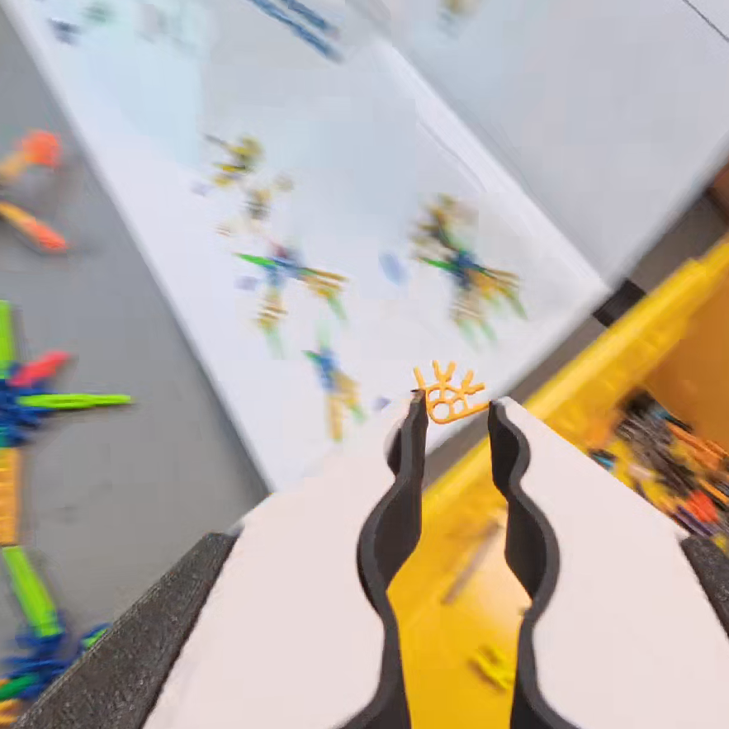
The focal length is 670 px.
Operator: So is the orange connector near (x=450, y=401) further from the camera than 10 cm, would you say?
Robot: yep
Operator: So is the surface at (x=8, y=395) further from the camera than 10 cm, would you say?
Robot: yep
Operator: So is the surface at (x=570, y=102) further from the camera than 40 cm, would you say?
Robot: nope
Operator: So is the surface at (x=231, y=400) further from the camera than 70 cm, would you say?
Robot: nope
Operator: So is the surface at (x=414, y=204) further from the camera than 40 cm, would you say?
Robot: nope
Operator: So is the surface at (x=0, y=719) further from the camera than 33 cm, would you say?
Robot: nope
